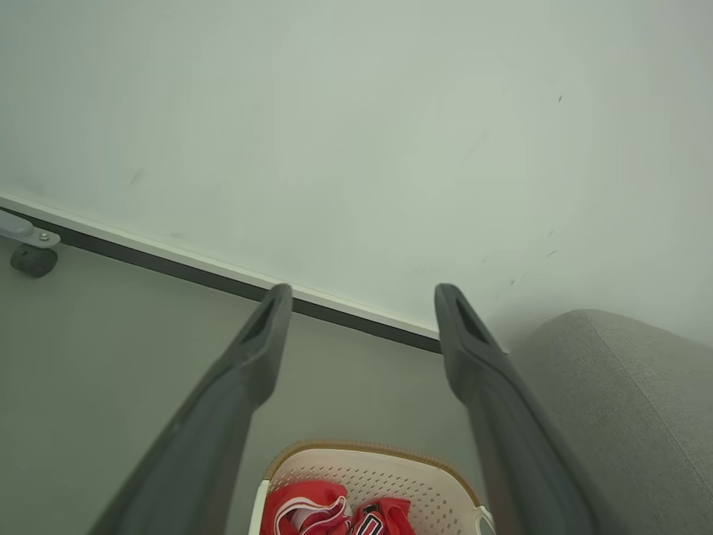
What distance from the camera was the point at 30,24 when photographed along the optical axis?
1.692 feet

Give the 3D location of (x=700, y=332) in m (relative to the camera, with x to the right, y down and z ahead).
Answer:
(0.873, 0.164, 0.862)

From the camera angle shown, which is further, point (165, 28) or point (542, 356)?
point (542, 356)

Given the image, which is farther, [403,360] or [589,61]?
[403,360]

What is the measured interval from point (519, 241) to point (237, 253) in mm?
569

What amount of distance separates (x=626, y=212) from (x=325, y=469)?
2.363ft

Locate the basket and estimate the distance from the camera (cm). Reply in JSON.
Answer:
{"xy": [396, 469], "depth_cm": 48.2}

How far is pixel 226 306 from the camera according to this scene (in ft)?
2.474

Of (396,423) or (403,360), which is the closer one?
(396,423)

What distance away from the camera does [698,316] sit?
2.752ft

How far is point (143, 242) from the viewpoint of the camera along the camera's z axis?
2.317 ft

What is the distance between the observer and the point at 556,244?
729 millimetres

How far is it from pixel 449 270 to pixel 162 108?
1.963ft

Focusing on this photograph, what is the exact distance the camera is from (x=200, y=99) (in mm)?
579

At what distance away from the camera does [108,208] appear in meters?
0.676

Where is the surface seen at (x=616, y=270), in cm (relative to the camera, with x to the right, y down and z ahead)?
(56.4, 0.5, 76.5)

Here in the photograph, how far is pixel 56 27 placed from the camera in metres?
0.519

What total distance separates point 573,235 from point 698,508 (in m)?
0.486
